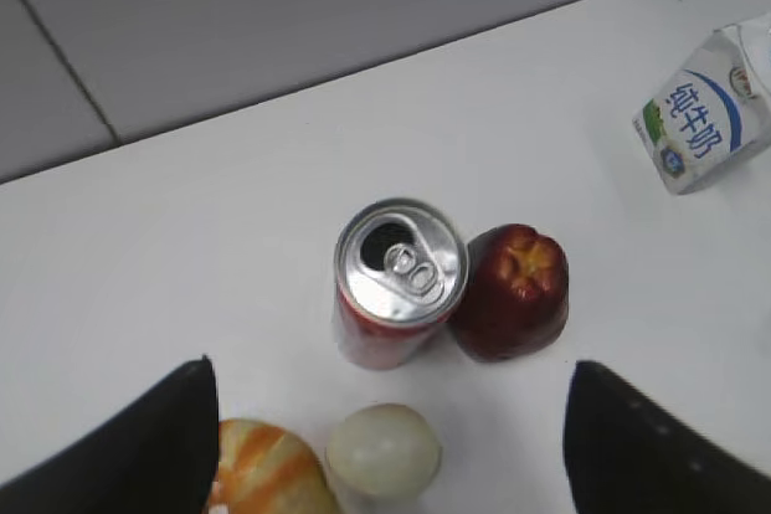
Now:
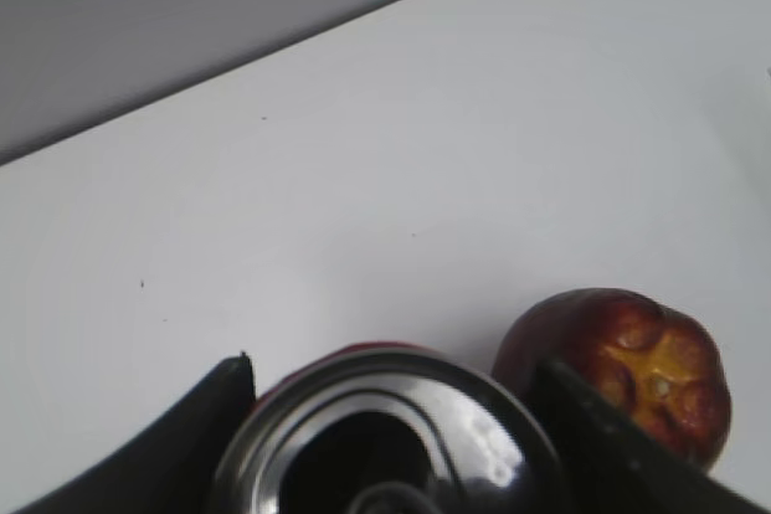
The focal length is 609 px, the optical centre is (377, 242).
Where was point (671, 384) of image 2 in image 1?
[537, 267]
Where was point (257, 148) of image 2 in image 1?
[308, 139]
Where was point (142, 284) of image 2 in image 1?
[232, 217]
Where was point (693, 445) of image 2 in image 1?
[545, 295]
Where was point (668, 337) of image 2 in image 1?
[538, 244]
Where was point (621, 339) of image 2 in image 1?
[514, 244]
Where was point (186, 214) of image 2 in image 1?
[261, 176]
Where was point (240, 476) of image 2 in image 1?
moved
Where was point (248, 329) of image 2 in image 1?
[298, 249]
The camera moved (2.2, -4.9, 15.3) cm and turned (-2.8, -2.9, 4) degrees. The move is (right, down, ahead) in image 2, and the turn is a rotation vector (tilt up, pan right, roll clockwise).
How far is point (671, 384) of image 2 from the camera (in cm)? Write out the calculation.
Same point in image 1: (537, 267)
Lens distortion: small
Corrected for the turn = (537, 267) rotated by (2.8, 2.9, -4) degrees = (571, 225)
Disparity in y = 225 − 384 = -159 px
Pixels from centre = 225 − 242 = -17 px
Depth = (focal length × move down − pixels from centre × move ahead) ÷ disparity = (609 × (-4.9) − (-17) × 15.3) ÷ (-159) = (-2984.1 − (-260.1)) ÷ (-159) = -2724 ÷ (-159) = 17.1 cm
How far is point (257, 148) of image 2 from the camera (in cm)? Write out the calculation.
Same point in image 1: (308, 139)
Lens distortion: small
Corrected for the turn = (308, 139) rotated by (2.8, 2.9, -4) degrees = (330, 113)
Disparity in x = 330 − 257 = 73 px
Pixels from centre = 330 − 377 = -47 px
Depth = (focal length × move right − pixels from centre × move ahead) ÷ disparity = (609 × 2.2 − (-47) × 15.3) ÷ 73 = (1339.8 − (-719.1)) ÷ 73 = 2058.9 ÷ 73 = 28.2 cm
